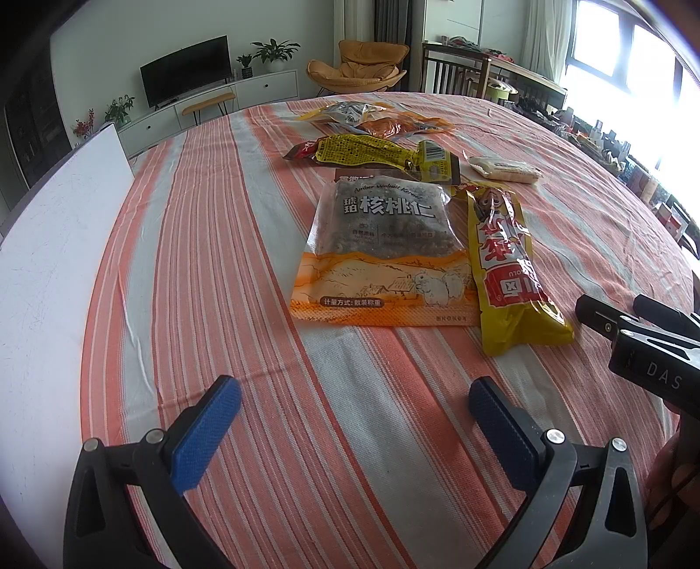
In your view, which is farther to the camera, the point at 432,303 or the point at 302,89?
the point at 302,89

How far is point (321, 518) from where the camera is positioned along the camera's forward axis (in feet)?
0.261

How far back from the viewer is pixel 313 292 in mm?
137

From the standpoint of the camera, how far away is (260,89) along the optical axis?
1837 mm

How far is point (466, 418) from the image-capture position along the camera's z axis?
4.07 inches

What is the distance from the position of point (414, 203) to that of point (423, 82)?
2.534 m

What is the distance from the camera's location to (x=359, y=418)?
0.105m

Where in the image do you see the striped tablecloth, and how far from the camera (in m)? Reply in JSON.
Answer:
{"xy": [210, 245], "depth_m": 0.168}

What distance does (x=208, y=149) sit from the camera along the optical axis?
284 mm

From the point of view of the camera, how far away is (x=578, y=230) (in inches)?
7.44

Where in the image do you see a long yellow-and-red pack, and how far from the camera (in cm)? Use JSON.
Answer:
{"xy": [508, 263], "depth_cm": 12.7}

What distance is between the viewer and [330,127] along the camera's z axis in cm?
30.0

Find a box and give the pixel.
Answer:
(48,245)

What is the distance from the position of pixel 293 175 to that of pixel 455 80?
2.254 meters

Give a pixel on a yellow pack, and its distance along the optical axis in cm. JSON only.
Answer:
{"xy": [372, 153], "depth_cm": 22.3}

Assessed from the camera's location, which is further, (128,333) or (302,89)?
(302,89)

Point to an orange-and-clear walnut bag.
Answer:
(385, 250)

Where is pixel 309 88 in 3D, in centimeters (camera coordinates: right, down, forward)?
(-44.3, -209.5, 203.1)

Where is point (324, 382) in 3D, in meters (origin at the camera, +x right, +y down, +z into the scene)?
(-0.013, 0.036, 0.115)

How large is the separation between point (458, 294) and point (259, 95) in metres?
2.767

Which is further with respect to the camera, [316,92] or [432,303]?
[316,92]

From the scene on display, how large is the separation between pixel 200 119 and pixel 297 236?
2.678 m
